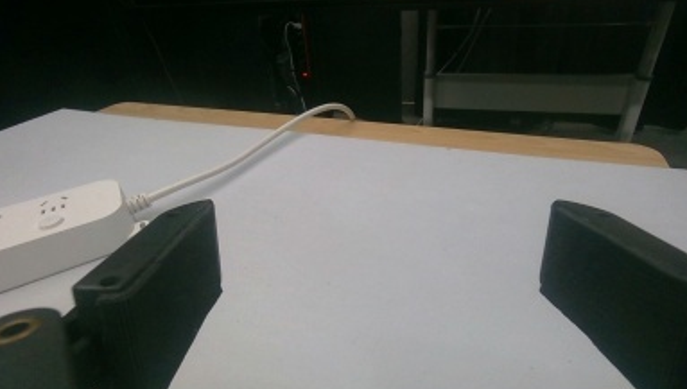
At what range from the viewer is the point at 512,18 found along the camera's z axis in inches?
71.87

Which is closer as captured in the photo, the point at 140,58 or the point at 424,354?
the point at 424,354

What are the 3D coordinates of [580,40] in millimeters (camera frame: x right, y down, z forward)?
(1051, -686, 1736)

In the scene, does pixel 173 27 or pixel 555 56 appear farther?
pixel 555 56

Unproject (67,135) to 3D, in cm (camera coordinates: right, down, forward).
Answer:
(-37.1, -7.9, 51.3)

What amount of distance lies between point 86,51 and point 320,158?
3.944ft

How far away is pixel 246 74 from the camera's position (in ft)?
5.382

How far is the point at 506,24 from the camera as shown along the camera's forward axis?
184.8cm

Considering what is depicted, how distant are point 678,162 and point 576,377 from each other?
2.155 m

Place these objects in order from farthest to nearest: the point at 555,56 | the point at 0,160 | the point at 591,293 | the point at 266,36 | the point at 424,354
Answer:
the point at 266,36 > the point at 555,56 > the point at 0,160 > the point at 424,354 > the point at 591,293

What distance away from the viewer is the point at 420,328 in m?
0.212

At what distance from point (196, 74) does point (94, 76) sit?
0.392 m

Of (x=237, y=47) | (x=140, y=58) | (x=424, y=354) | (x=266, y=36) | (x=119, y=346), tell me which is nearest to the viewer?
(x=119, y=346)

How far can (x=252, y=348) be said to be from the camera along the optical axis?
0.207m

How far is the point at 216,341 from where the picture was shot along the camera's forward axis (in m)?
0.212

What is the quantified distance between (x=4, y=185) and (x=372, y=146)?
38.5 centimetres

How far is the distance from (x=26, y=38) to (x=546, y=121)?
2.215 meters

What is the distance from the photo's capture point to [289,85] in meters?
2.065

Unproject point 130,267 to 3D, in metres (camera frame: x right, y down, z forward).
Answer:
(-0.036, 0.012, 0.065)

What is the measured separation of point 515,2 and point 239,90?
1109 millimetres

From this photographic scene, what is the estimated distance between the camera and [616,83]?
1568 mm

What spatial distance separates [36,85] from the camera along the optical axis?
1.038 m

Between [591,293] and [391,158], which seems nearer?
[591,293]
